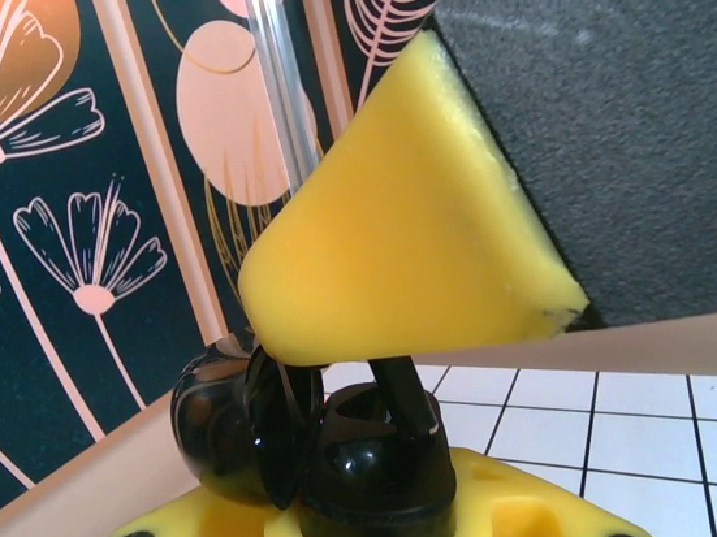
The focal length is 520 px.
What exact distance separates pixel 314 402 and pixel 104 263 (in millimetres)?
522

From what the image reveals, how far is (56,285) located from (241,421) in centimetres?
51.1

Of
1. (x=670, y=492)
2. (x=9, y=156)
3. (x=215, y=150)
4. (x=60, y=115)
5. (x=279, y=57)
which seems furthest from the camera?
(x=279, y=57)

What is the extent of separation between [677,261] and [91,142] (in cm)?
58.8

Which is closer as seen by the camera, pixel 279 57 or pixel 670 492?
pixel 670 492

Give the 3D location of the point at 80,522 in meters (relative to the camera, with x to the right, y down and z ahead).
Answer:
(-0.271, 0.247, 0.494)

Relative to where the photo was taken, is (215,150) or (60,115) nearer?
(60,115)

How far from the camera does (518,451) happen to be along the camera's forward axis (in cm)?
53.2

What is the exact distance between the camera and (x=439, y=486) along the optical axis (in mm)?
66

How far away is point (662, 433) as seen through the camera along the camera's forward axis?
0.509 m

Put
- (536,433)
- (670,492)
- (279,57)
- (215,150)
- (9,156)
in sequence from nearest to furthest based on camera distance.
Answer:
(670,492) → (9,156) → (536,433) → (215,150) → (279,57)

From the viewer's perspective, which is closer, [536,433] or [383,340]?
[383,340]

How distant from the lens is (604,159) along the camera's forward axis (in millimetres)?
50

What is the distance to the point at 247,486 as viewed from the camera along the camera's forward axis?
0.209ft

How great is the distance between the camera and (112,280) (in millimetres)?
546

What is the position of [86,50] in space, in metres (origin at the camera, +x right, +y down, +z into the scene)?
(-0.277, -0.223, 0.538)

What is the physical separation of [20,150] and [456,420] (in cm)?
53.2

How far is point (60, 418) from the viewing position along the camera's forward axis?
488 mm

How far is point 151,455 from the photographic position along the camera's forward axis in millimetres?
570

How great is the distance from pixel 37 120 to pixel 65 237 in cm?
11.0

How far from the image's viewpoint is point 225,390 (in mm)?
66

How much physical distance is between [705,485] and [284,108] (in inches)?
27.60

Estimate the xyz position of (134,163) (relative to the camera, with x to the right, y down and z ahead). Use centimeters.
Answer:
(-24.7, -11.6, 57.8)
